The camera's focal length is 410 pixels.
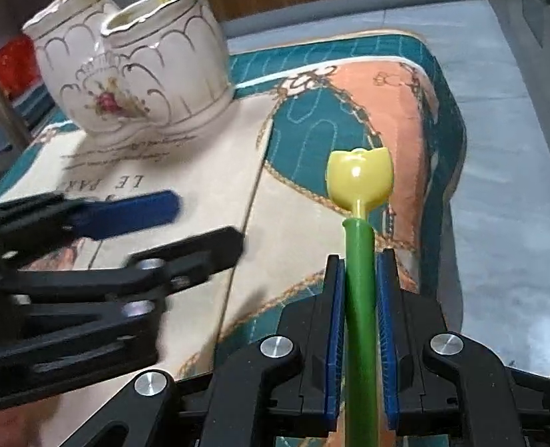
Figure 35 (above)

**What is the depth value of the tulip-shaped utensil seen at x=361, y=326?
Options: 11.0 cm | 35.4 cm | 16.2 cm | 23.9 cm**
11.0 cm

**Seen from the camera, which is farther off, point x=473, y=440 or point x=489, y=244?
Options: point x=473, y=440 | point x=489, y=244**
point x=489, y=244

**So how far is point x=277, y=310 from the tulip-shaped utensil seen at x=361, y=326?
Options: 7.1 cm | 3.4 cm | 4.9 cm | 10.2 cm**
7.1 cm

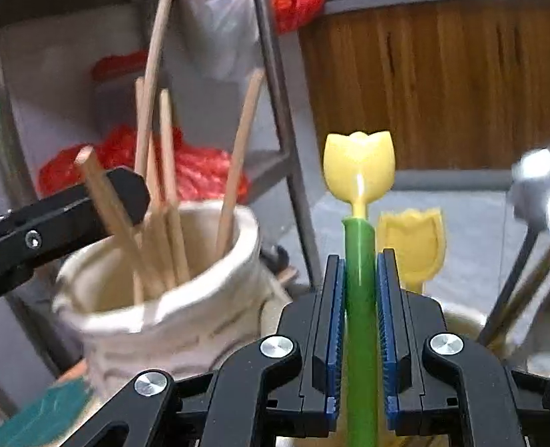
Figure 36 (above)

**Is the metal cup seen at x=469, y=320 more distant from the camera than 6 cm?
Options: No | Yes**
Yes

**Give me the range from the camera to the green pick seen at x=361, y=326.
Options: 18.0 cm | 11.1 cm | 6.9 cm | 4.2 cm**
11.1 cm

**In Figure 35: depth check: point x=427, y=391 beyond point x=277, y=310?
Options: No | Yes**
No

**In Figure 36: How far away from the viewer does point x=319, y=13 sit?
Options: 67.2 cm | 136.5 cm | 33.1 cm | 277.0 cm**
136.5 cm

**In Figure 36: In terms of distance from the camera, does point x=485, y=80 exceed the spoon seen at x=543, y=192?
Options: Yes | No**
Yes

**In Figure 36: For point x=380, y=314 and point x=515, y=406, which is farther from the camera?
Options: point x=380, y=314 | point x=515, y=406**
point x=380, y=314

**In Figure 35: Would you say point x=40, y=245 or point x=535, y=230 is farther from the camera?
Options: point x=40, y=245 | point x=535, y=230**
point x=535, y=230

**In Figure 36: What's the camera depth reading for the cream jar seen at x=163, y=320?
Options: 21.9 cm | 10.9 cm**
10.9 cm

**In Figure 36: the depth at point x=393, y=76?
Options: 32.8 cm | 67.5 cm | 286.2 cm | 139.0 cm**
139.0 cm

